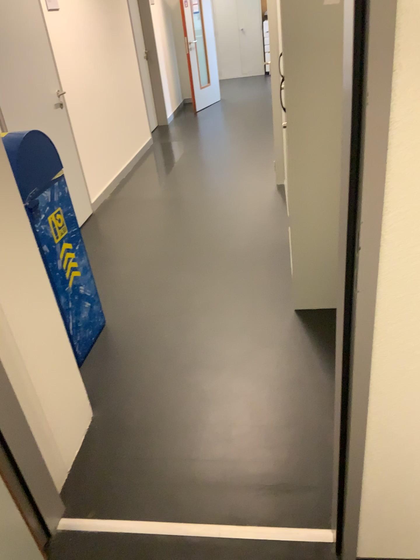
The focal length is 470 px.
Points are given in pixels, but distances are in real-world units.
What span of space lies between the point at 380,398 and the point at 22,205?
122 centimetres

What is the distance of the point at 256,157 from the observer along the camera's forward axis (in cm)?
500

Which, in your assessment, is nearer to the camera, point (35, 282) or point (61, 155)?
point (35, 282)

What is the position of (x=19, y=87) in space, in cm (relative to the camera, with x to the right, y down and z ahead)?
(-122, -120, 302)

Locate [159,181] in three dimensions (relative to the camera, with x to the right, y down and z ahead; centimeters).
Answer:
(-49, -92, 463)

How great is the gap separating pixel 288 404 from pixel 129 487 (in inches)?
27.4

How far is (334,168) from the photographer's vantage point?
1.98 meters

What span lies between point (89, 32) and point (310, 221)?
3.08 metres

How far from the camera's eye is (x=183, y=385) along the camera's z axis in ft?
6.84

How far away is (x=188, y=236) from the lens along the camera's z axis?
3.47 m

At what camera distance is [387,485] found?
1.16 m

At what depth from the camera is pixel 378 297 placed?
89 cm

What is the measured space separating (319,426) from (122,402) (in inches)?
32.8

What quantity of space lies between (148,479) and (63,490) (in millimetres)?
305

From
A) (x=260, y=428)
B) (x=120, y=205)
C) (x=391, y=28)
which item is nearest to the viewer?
(x=391, y=28)

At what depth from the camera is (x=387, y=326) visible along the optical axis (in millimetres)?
929

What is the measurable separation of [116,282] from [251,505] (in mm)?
1769

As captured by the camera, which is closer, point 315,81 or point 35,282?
point 35,282

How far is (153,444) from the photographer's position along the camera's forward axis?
71.2 inches

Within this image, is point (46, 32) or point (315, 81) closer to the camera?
point (315, 81)

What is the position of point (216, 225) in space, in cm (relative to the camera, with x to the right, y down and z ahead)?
(6, -37, 358)

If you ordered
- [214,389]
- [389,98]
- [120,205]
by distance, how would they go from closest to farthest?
[389,98]
[214,389]
[120,205]

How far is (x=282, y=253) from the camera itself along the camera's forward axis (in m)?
3.07
